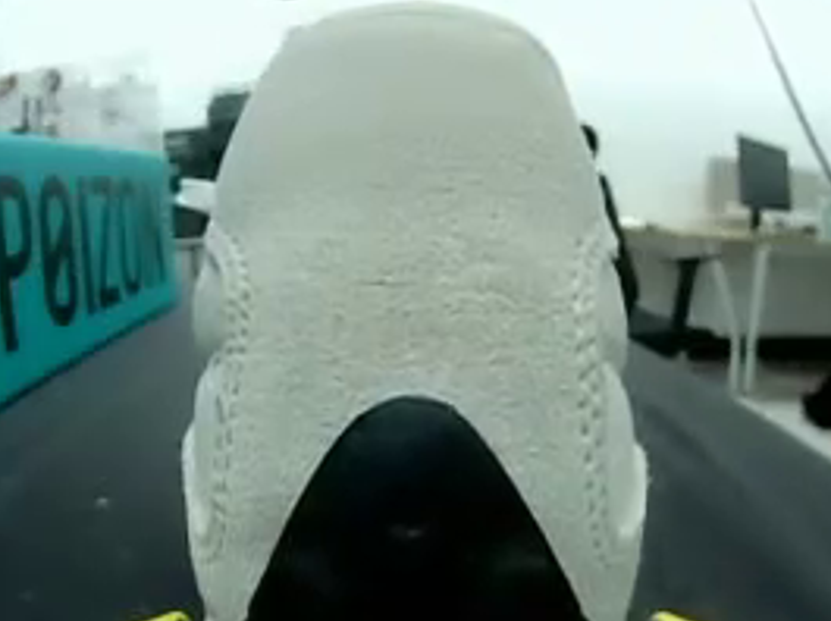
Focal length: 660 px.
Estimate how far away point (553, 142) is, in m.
0.08
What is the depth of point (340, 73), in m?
0.07
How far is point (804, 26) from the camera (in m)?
2.94
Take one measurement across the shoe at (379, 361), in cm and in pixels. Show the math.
Real size ~ 5.1 cm
Edge pixels: (207, 364), (621, 359)
Apparent size = sqrt((621 - 207)**2 + (364 - 359)**2) = 414 px
